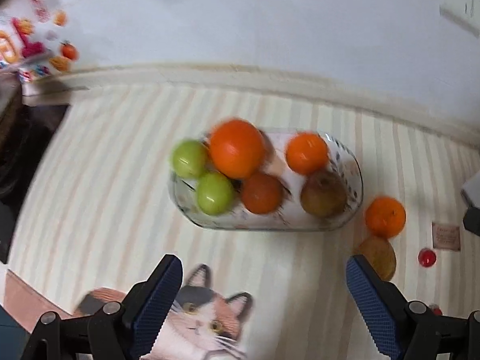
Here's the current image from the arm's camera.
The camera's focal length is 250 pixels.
1. For my lab report, what is the width of the green apple seen at x=215, y=191? (Unit: m)
0.049 m
2. Please estimate how far the green apple seen at x=215, y=191 lies from the plate seen at x=289, y=217. (Unit: m)
0.107 m
3. what is distance of the green apple seen at x=215, y=191 to the camera
(Unit: m)
0.304 m
